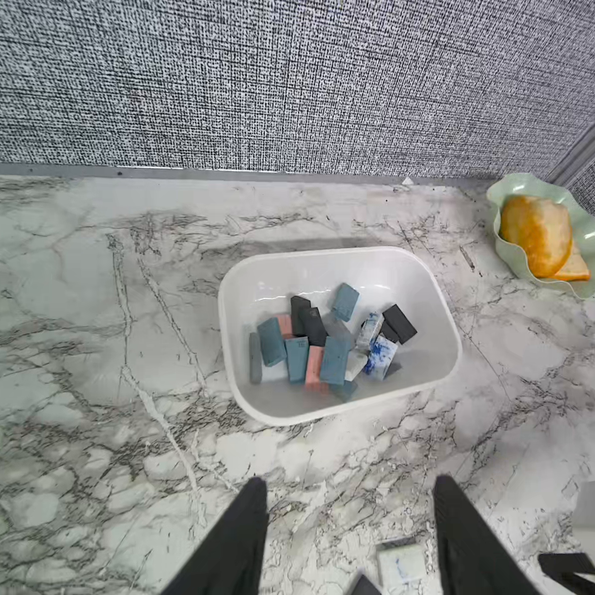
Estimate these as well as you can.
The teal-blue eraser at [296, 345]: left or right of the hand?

left

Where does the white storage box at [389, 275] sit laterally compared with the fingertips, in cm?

5.7 centimeters to the right

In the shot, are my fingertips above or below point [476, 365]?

below

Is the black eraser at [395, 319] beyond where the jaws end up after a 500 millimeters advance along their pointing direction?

no

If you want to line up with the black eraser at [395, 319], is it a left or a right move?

right

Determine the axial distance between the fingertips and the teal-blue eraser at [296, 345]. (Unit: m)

0.230 meters

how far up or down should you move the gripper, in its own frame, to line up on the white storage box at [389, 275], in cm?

7.4 centimeters down

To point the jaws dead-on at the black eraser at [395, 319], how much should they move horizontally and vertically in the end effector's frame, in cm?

6.4 centimeters to the right, then 11.5 centimeters down

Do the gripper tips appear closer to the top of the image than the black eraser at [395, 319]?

no

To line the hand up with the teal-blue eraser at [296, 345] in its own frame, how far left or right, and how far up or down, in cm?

5.0 centimeters to the left, then 10.7 centimeters down

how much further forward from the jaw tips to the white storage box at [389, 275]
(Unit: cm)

32.8 centimeters

